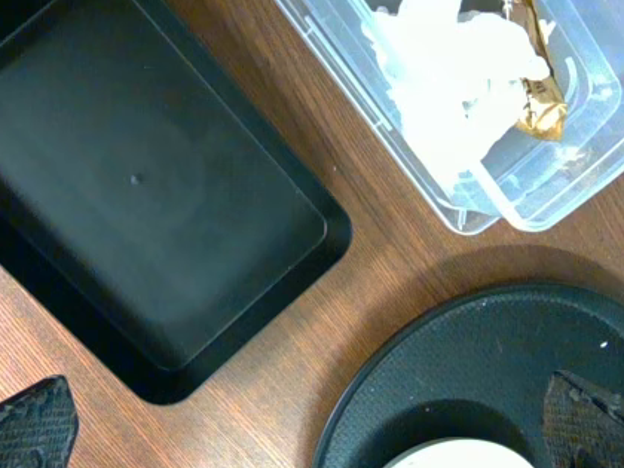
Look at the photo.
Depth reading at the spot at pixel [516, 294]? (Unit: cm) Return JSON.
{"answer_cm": 39.7}

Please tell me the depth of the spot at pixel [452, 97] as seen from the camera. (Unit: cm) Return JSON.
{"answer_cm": 34.0}

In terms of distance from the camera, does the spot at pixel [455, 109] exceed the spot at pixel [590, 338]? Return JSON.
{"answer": false}

